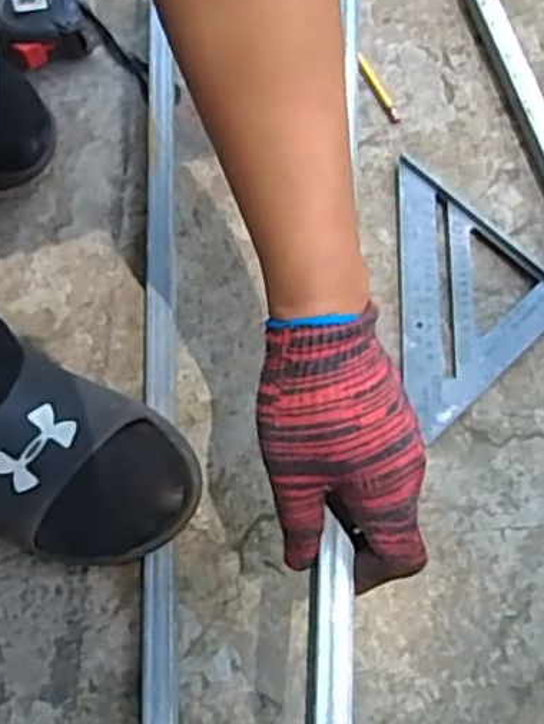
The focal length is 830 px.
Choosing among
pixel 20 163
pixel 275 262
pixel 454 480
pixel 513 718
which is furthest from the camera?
pixel 20 163

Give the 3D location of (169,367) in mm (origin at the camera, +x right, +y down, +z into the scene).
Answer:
(-74, 3, 606)

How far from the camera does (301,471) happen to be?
42.3cm

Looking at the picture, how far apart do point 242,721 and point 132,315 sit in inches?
11.41

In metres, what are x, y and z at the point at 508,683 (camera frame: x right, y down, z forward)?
(0.148, 0.200, 0.534)

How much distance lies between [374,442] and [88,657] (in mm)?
263

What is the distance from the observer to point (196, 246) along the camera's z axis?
2.155ft

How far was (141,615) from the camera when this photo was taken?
54.3 centimetres

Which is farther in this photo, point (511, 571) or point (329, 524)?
point (511, 571)

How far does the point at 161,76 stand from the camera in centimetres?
69.3

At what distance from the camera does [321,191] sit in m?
0.402

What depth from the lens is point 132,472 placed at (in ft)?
1.751

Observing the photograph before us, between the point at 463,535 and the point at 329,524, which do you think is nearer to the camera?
the point at 329,524

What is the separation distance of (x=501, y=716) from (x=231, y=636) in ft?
0.572

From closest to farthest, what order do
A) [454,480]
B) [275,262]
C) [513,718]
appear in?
[275,262] < [513,718] < [454,480]

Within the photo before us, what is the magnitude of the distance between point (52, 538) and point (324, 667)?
205 mm

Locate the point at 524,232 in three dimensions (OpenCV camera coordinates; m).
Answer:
(0.199, -0.102, 0.648)

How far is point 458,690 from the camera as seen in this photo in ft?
1.749

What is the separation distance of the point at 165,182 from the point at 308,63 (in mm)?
302

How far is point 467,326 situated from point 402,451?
22.1 cm

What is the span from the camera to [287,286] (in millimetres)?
419

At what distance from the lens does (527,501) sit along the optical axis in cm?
57.3

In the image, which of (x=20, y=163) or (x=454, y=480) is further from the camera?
(x=20, y=163)
